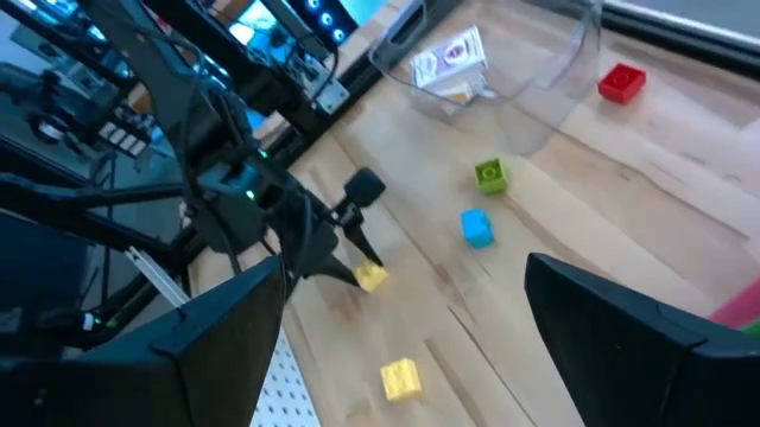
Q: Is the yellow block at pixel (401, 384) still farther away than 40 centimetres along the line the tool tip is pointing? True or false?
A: false
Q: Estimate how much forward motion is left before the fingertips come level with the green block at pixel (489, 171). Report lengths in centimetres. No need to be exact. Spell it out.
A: thirty-three centimetres
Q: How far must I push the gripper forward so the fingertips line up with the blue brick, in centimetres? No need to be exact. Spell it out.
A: twenty-eight centimetres
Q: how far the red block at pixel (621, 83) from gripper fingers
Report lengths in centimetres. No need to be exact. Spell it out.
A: forty-one centimetres
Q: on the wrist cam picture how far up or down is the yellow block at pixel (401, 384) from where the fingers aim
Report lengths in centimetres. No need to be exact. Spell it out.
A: twenty-four centimetres down
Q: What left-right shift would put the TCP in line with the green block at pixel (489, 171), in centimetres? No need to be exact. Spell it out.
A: twelve centimetres right
